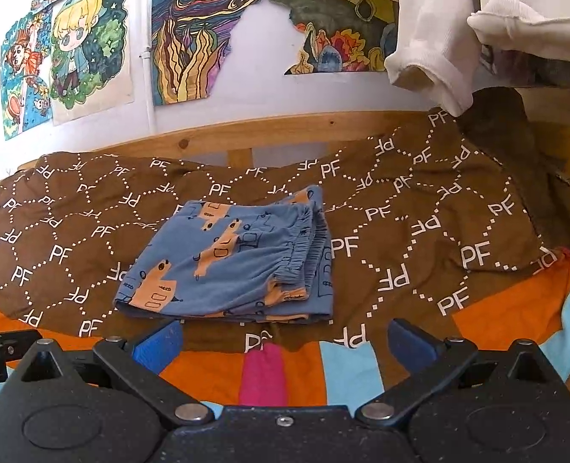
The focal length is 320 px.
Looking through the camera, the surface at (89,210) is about 46.0 cm away.
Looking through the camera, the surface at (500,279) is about 24.2 cm away.
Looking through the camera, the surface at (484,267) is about 25.8 cm away.
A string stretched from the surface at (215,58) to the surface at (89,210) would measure 40.0 cm.
